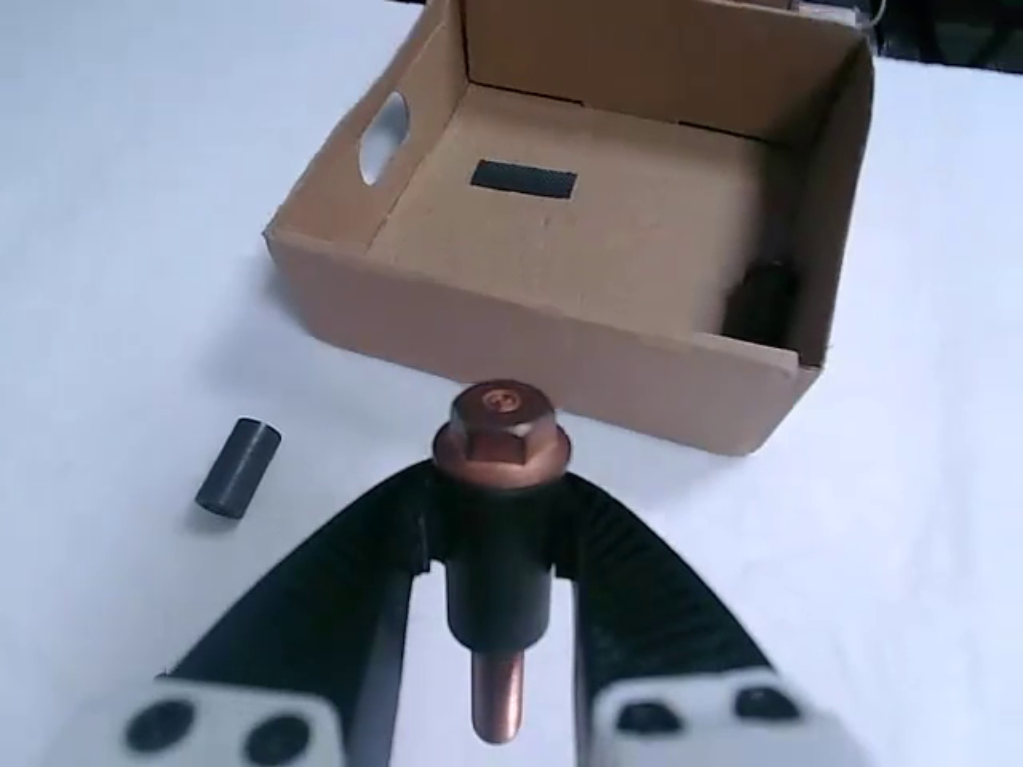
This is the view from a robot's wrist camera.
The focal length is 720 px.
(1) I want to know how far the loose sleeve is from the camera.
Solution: The loose sleeve has a depth from the camera of 10.2 inches.
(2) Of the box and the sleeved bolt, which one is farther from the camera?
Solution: Between the sleeved bolt and the box, the more distant from the lens is the box.
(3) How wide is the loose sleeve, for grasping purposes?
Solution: To fit around the loose sleeve, the fingers should spread 0.7 inches.
